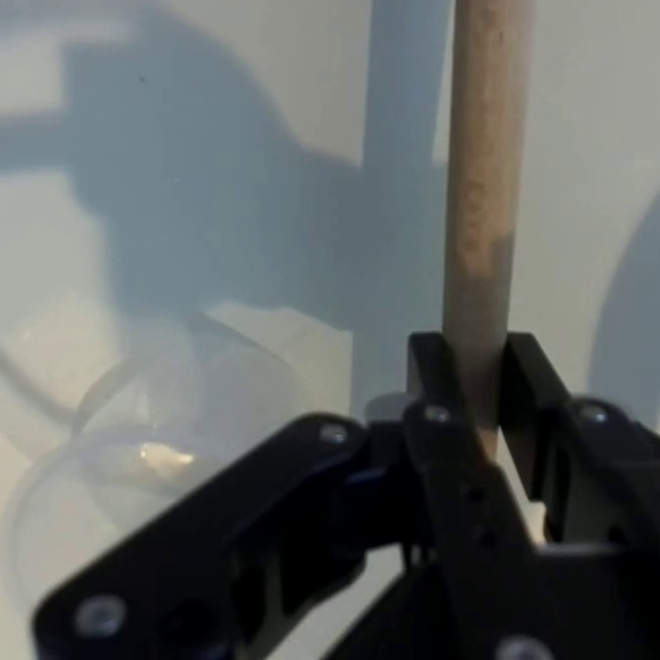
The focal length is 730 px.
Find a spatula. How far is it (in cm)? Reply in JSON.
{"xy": [485, 123], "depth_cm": 14.2}
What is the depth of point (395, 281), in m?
0.201
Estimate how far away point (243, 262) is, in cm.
20.1
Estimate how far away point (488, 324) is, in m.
0.156
